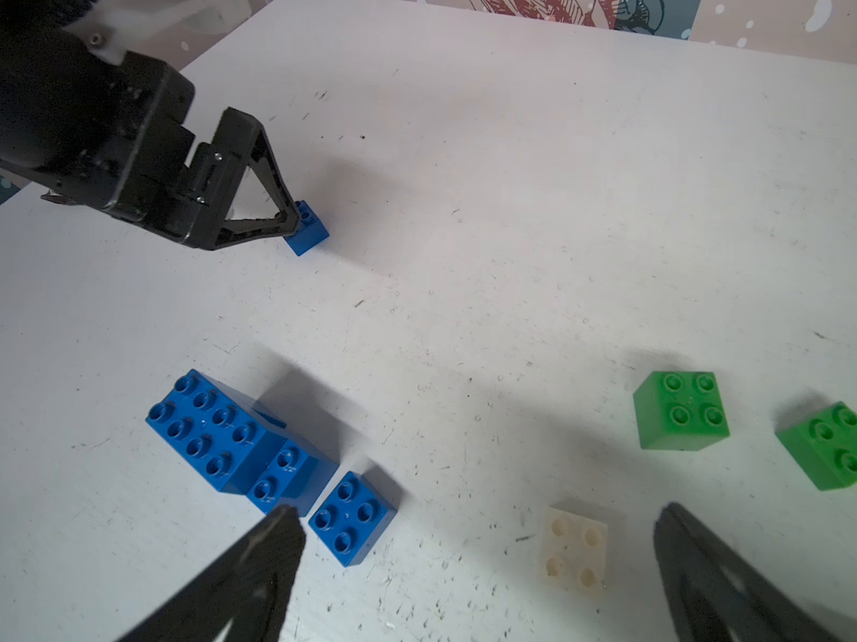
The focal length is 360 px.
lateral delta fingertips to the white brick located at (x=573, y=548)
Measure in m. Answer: Right by 0.046 m
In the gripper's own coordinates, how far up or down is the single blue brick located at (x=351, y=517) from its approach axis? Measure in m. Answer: Down by 0.088 m
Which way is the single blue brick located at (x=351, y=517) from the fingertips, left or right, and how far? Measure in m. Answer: Left by 0.069 m
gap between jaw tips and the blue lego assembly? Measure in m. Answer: 0.160 m
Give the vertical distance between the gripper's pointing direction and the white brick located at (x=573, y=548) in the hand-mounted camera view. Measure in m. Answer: Down by 0.085 m
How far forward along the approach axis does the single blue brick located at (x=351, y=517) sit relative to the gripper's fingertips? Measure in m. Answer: 0.065 m
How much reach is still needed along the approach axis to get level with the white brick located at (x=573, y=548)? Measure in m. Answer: 0.049 m
